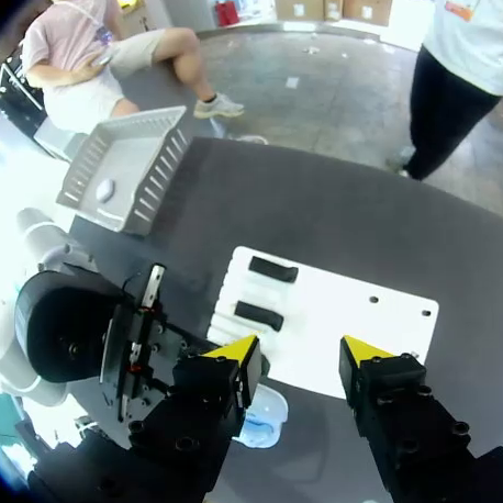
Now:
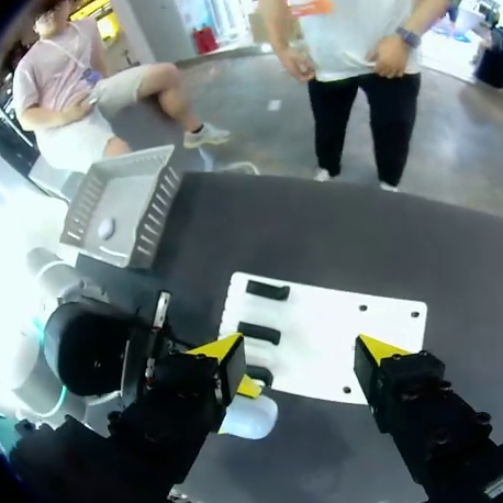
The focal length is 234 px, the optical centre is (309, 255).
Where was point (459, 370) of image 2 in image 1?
[460, 375]
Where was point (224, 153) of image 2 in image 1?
[236, 126]
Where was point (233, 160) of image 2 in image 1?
[244, 133]
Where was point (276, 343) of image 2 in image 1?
[277, 328]
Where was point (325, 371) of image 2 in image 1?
[321, 363]
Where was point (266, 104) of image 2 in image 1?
[283, 81]
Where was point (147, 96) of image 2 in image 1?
[162, 60]
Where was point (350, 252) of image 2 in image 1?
[365, 238]
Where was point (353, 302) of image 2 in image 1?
[363, 292]
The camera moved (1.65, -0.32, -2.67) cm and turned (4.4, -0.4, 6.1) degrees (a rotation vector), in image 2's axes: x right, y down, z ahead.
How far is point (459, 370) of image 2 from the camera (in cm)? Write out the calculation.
Same point in image 1: (460, 375)
Lens distortion: too large to triangulate
Depth by eye ≈ 27.6 cm
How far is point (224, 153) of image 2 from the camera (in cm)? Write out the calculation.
Same point in image 1: (236, 126)
Lens distortion: too large to triangulate
Depth by eye ≈ 136.4 cm
